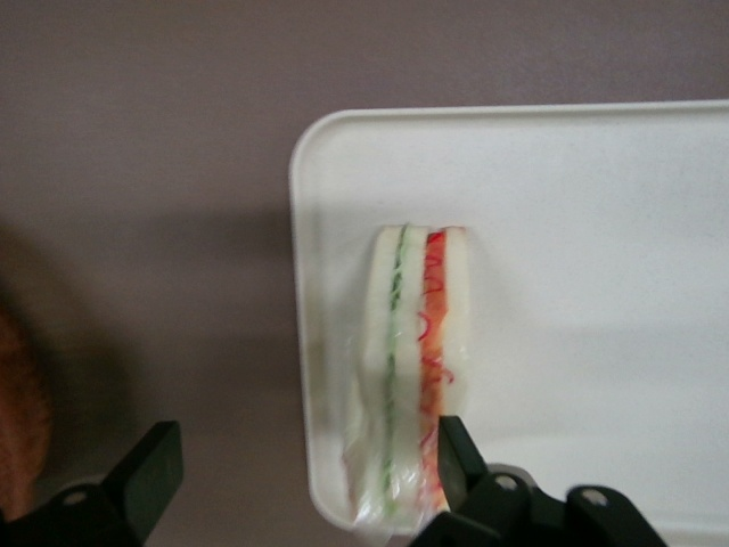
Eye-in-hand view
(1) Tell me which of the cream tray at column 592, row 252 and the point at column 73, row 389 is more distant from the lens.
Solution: I think the point at column 73, row 389.
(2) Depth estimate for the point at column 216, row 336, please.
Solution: Its depth is about 29.0 cm.
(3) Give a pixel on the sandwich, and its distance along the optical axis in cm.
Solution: column 412, row 365, 18.4 cm
